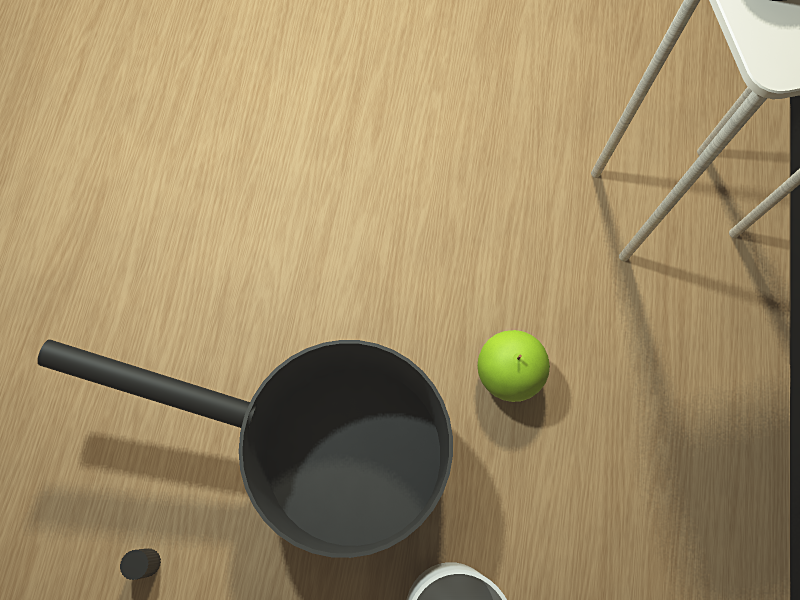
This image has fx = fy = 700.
- the pot at pixel <317, 439> distance to camera: 644 millimeters
- the point at <592, 359> camera depth: 670 millimeters
- viewer distance to the point at <357, 380>: 661 millimeters
- depth at the cap at pixel <140, 563>: 587 millimeters
- the point at <718, 515> camera depth: 627 millimeters
